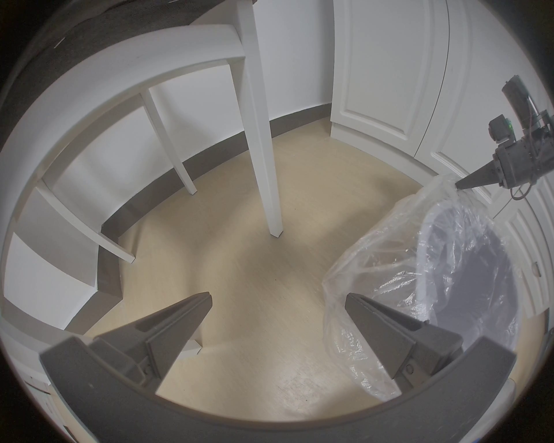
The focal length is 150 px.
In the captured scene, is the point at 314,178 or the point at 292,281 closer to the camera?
the point at 292,281

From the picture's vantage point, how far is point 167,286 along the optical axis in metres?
0.322

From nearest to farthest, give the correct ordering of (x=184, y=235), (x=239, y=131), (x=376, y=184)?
(x=184, y=235) < (x=376, y=184) < (x=239, y=131)

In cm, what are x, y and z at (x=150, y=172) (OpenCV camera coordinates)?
(-45.5, -17.9, 42.5)

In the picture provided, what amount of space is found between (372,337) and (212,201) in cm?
51.9

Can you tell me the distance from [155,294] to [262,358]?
1.044ft

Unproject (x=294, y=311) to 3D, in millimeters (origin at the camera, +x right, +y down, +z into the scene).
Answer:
(35, 182, 277)

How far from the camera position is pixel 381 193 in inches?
17.14

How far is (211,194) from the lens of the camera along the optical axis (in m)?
0.502

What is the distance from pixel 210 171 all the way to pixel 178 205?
197 mm

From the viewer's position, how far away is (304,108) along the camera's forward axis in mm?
708

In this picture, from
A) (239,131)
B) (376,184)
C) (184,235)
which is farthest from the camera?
(239,131)

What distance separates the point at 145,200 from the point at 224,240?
39.7 cm

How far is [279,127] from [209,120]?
36.7 cm

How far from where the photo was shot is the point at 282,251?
35.7cm

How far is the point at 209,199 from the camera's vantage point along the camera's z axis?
1.604 feet

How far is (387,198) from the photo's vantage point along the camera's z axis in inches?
16.61

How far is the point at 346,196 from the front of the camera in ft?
1.441

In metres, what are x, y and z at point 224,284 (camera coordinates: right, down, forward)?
(-0.121, 0.145, 0.320)

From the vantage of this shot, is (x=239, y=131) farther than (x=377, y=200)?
Yes

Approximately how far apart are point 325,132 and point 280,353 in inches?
36.12

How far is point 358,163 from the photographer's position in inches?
21.13

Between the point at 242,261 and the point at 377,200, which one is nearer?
the point at 242,261
